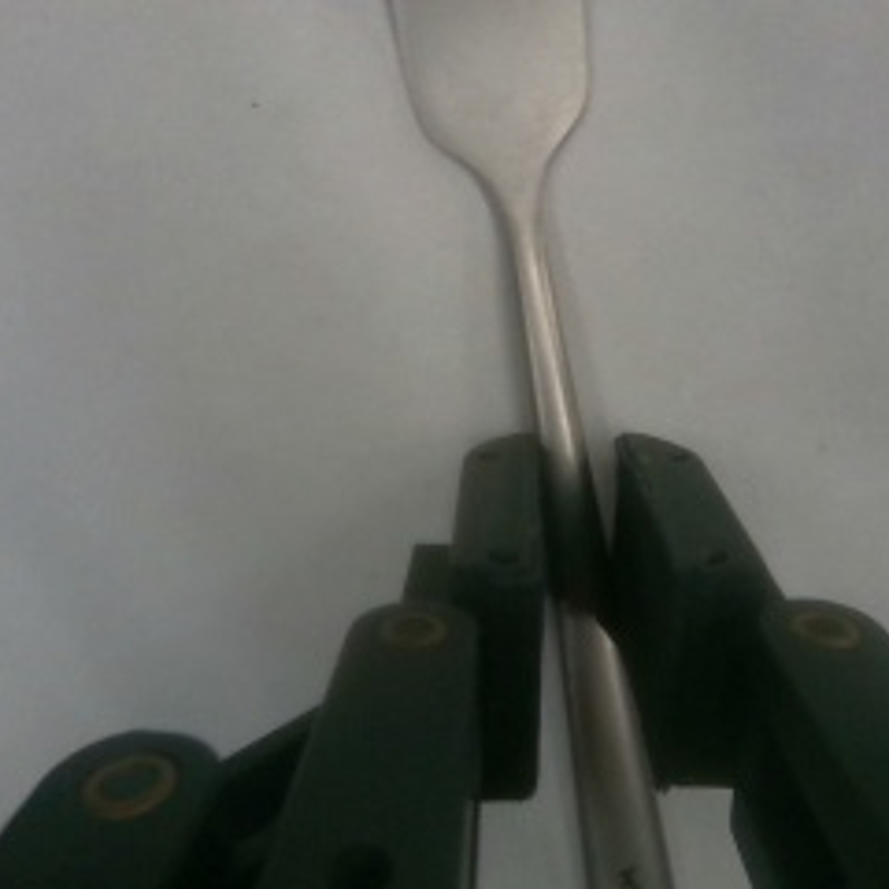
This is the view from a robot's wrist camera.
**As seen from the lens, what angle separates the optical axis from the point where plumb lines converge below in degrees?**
~7°.

